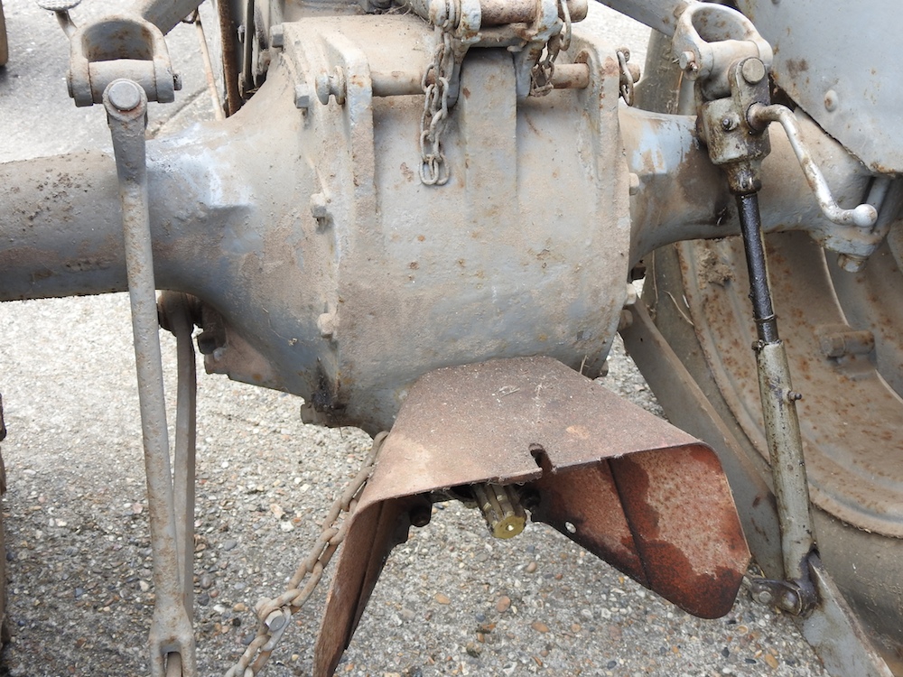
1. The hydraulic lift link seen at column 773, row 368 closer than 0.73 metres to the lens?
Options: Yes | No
No
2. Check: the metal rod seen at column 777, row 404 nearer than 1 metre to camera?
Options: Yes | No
No
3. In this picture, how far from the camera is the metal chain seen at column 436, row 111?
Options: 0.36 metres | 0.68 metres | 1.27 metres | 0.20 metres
1.27 metres
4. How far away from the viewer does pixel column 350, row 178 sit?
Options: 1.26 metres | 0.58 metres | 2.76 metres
1.26 metres
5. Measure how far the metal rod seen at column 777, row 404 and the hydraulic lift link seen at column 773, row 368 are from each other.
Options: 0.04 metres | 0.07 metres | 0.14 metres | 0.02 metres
0.04 metres
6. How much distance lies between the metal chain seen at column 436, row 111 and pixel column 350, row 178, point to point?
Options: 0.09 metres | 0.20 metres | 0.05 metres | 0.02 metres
0.09 metres
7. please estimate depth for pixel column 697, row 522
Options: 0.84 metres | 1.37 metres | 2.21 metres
1.37 metres
